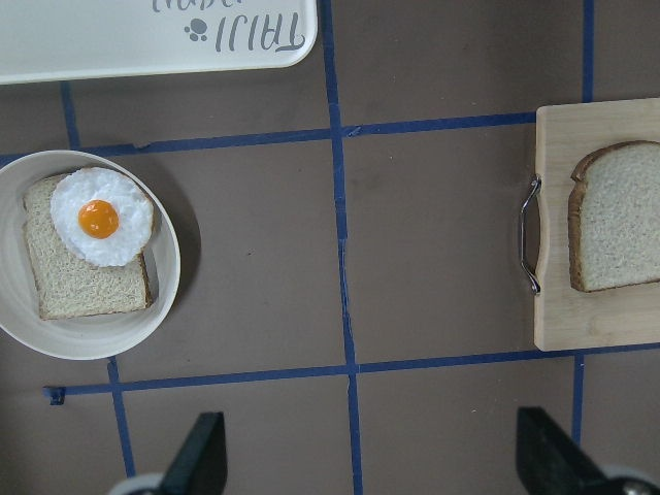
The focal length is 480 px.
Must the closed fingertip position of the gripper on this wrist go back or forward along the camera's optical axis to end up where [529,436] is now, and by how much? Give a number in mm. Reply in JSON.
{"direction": "back", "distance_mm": 25}

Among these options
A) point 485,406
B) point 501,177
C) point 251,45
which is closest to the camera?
point 251,45

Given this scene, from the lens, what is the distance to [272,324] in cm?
48.6

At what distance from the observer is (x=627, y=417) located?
0.511 meters

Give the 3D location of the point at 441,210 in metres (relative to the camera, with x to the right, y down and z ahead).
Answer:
(0.107, -0.036, 0.466)

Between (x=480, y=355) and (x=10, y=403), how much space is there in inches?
19.37

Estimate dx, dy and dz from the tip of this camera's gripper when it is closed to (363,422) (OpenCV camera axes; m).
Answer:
(0.021, 0.127, 0.348)

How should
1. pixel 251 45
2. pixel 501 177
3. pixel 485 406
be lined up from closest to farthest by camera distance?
pixel 251 45 < pixel 501 177 < pixel 485 406

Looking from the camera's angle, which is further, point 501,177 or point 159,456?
point 159,456

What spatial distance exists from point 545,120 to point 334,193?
0.669 ft

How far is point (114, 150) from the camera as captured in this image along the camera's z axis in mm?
451

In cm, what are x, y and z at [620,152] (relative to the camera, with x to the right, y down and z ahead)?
(26.0, -8.6, 43.2)

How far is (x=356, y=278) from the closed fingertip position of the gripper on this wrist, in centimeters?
31.9

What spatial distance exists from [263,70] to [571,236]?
1.073 ft

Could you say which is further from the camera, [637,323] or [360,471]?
[360,471]

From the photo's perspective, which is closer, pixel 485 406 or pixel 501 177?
pixel 501 177

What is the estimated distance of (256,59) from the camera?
43.4 centimetres

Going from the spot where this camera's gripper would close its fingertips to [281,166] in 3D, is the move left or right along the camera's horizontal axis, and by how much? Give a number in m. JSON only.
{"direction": "left", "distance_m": 0.060}

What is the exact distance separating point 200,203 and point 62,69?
0.171 meters

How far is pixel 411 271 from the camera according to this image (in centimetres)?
47.7

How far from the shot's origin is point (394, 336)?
0.490m

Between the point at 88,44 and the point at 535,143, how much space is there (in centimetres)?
42.2

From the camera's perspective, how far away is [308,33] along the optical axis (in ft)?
1.412

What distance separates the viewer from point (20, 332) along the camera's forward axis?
0.459 meters

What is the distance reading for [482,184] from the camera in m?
0.462

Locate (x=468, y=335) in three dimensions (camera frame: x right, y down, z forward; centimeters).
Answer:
(14.0, 9.0, 49.1)

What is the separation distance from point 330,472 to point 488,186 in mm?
344
